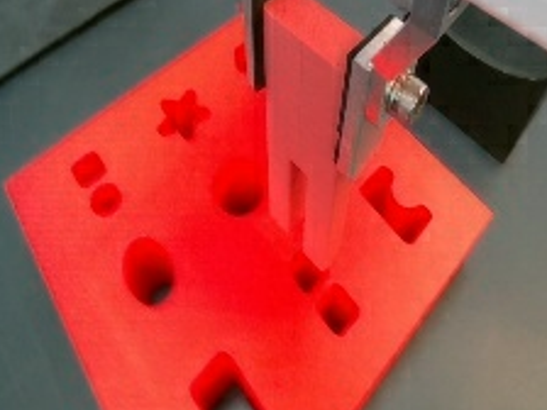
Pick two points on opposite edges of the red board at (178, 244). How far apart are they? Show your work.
True size ≈ 24.2 cm
Edges: (47, 152), (376, 384)
Apparent size = √((376 - 47)² + (384 - 152)²) = 403 px
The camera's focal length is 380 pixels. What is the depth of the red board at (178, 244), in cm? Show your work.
Distance from the camera = focal length × true size / apparent size = 380 × 24.2 / 403 = 22.8 cm
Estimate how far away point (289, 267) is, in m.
0.229
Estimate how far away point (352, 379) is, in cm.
19.9
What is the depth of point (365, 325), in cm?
21.1
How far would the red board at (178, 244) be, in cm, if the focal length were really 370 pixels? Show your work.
Distance from the camera = focal length × true size / apparent size = 370 × 24.2 / 403 = 22.2 cm
